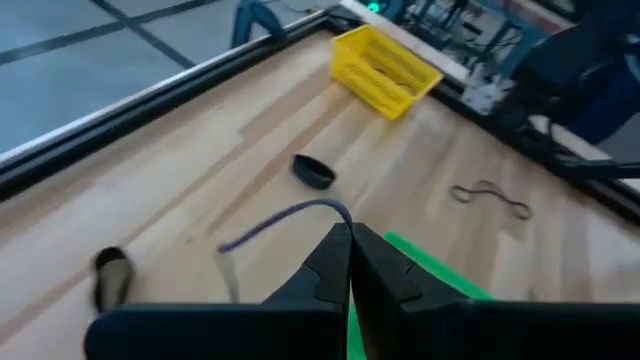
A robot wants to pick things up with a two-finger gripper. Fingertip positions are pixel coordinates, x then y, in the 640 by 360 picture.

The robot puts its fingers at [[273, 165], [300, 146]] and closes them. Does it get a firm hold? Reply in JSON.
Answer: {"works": false, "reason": "slips"}

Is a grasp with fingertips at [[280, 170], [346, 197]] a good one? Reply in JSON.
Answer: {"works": false, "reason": "slips"}

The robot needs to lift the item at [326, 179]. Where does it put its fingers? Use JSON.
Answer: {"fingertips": [[306, 201], [314, 151]]}

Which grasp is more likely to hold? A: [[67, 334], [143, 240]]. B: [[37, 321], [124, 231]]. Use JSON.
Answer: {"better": "A", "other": "slips"}

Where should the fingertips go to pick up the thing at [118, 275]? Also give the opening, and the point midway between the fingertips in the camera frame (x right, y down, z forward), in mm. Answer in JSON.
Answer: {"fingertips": [[77, 286], [147, 279]], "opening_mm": 46, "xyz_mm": [-158, 76, 243]}

